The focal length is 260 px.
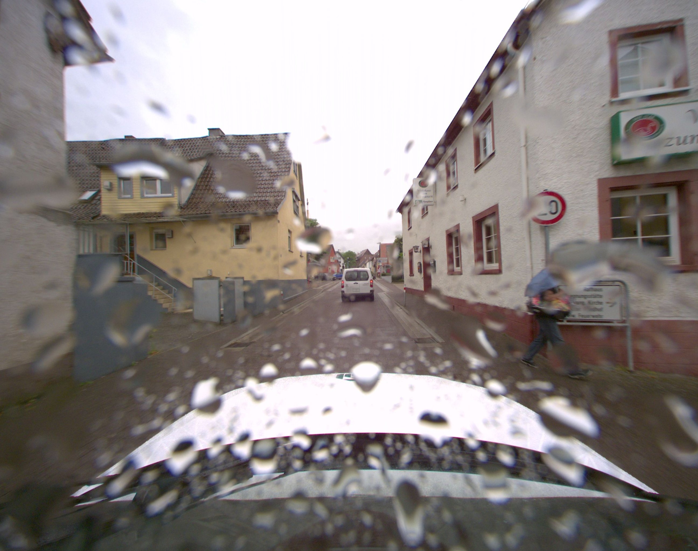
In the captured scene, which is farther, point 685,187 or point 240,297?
point 240,297

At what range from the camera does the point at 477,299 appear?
283 inches

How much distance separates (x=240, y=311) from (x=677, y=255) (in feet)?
36.6

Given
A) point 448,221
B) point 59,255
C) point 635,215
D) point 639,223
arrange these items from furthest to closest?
1. point 448,221
2. point 635,215
3. point 639,223
4. point 59,255

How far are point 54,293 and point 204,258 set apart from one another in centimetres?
977

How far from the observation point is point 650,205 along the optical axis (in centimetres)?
403

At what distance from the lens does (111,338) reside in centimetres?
430

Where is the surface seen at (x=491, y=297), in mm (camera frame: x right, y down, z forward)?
(3379, 570, 6401)

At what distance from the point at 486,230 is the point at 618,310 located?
3.44m

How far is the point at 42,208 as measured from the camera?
332 cm

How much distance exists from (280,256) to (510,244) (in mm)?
10321

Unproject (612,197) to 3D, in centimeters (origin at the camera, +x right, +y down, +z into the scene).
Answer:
(447, -131, 451)

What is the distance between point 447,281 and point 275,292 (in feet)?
22.0

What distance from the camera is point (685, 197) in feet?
13.9

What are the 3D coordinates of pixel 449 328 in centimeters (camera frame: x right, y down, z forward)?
(244, 138, 667)

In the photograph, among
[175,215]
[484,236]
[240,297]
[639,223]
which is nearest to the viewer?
[639,223]

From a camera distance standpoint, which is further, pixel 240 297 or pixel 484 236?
pixel 240 297

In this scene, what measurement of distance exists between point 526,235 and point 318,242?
3218 centimetres

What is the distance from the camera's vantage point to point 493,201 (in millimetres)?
6170

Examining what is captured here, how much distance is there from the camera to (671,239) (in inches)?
174

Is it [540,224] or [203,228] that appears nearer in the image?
[540,224]

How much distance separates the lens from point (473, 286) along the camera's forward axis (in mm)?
7401

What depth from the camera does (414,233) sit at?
14.2 meters
